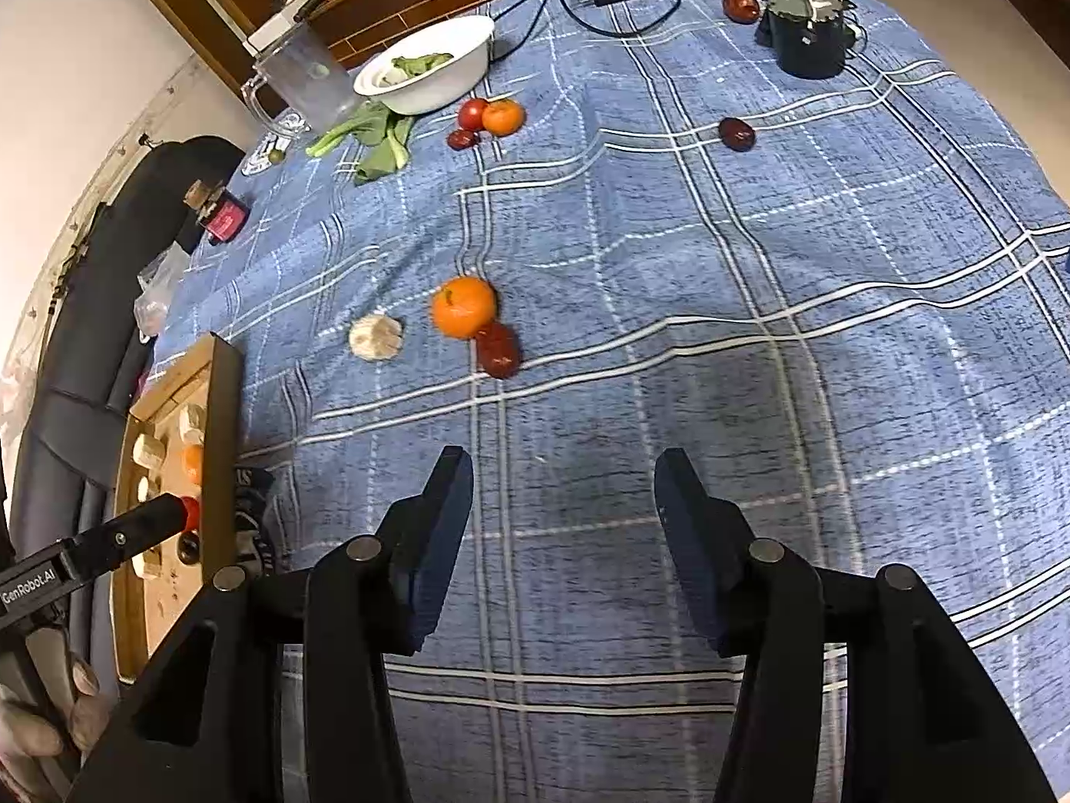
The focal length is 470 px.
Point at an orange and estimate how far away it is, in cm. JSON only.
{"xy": [462, 306], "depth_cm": 25.0}
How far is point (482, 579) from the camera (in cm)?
19.9
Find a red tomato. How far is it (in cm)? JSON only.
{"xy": [472, 111], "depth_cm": 35.9}
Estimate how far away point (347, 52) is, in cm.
96.6
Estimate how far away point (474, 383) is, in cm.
25.4
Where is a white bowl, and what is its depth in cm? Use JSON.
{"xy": [442, 38], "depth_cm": 42.7}
